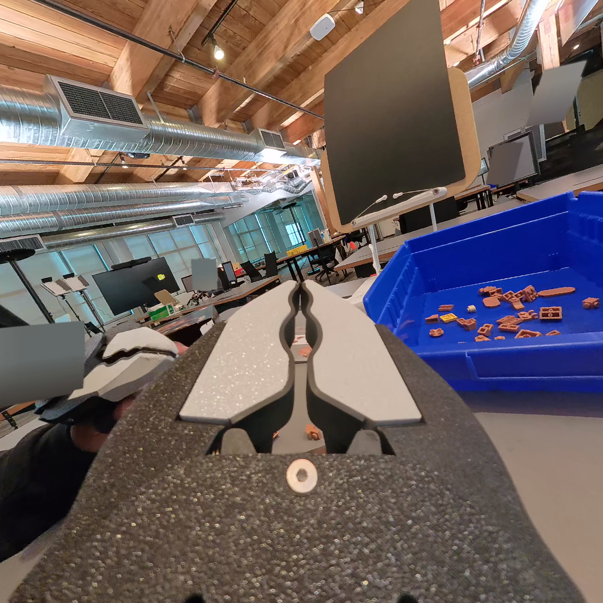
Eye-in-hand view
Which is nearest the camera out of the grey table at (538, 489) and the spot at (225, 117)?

Pretty sure it's the grey table at (538, 489).

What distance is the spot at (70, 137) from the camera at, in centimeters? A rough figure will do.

Close to 232 cm.

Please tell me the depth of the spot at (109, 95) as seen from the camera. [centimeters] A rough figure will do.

It's 237 cm away.

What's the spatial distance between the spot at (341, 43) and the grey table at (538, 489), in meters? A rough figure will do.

Close to 5.28 m.

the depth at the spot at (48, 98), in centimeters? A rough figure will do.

Its depth is about 211 cm.

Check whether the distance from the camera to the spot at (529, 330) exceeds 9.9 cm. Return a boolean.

True

